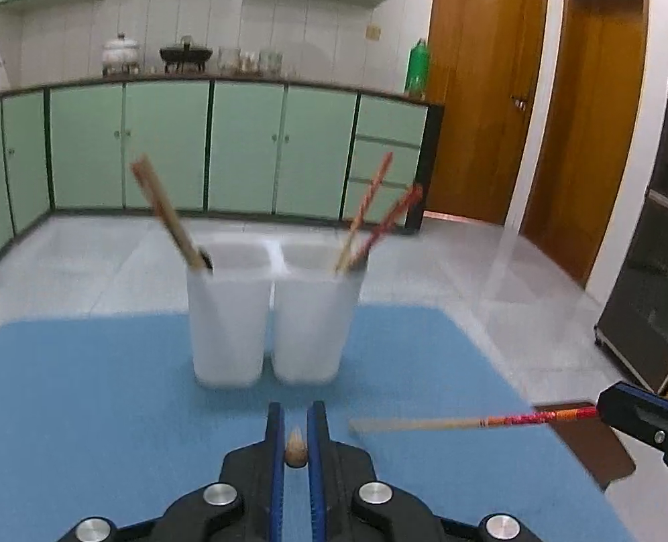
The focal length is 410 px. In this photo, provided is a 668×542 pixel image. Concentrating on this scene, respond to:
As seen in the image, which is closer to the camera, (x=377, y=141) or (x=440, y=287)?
(x=440, y=287)

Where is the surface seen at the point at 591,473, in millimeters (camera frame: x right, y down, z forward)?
(528, 384, 630)

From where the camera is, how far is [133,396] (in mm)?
323

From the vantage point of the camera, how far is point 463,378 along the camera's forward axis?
1.407 ft

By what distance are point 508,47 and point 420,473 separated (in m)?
2.860

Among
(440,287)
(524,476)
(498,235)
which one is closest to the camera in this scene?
(524,476)

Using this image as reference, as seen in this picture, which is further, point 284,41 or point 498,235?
point 498,235

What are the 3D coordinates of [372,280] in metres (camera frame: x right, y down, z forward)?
(0.164, 0.039, 1.745)

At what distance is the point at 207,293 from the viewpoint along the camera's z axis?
304mm

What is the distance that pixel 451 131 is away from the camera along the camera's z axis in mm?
2562

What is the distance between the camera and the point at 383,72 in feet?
7.678

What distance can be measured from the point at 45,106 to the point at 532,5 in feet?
10.136

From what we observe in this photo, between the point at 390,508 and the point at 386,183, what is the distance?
2148 millimetres

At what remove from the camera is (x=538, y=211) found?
2701 millimetres

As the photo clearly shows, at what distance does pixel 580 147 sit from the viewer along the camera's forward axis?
2277 mm

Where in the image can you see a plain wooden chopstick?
(295,447)

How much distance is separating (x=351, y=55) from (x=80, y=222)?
184.1 cm

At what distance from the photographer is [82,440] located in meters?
0.265
